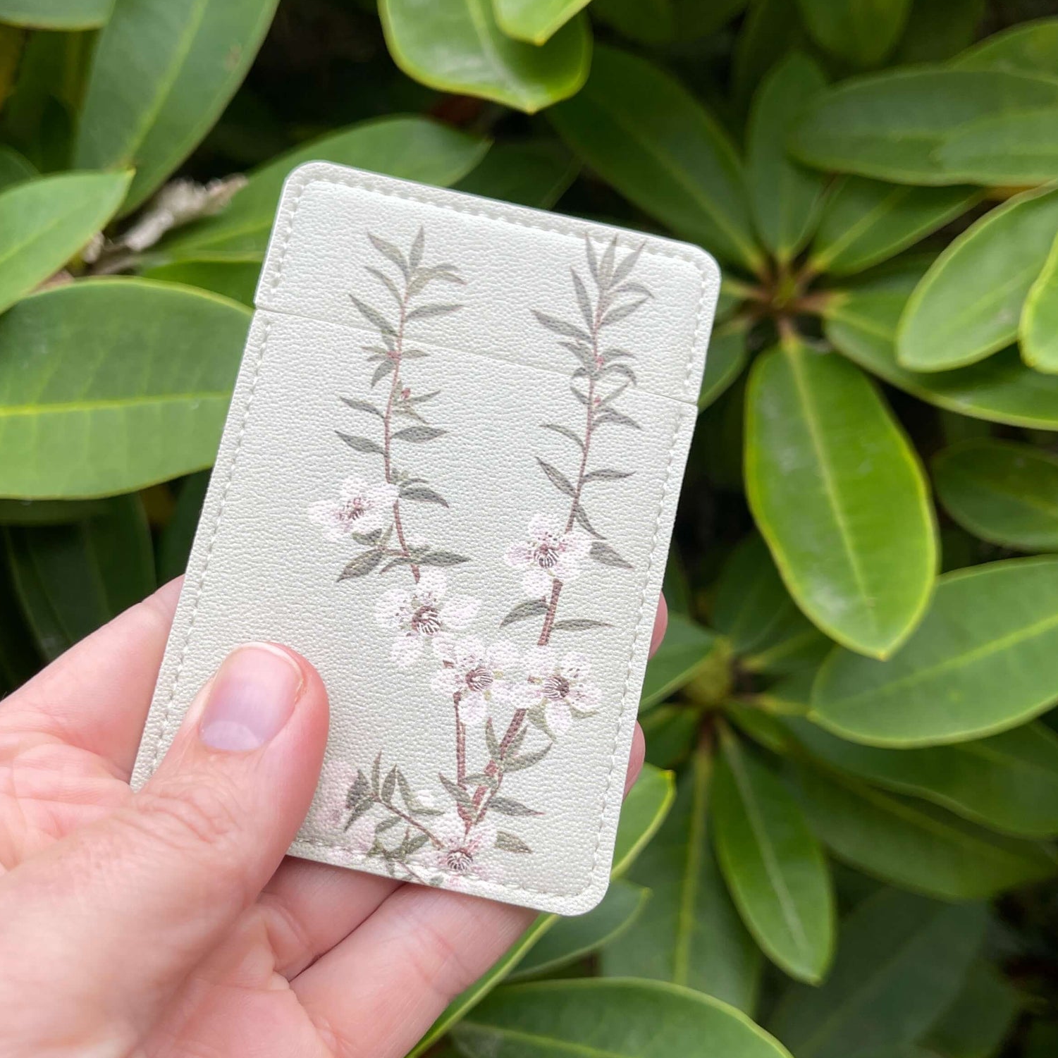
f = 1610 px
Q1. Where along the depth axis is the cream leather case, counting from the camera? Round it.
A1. Roughly 22 cm.

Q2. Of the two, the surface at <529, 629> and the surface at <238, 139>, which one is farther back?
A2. It's the surface at <238, 139>.

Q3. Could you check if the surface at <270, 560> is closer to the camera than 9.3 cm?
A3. nope

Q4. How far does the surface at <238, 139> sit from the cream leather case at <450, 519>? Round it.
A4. Somewhere around 11 cm.

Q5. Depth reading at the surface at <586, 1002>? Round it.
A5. I'd say 25 cm.

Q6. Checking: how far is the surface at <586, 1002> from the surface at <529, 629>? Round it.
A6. That's roughly 6 cm.

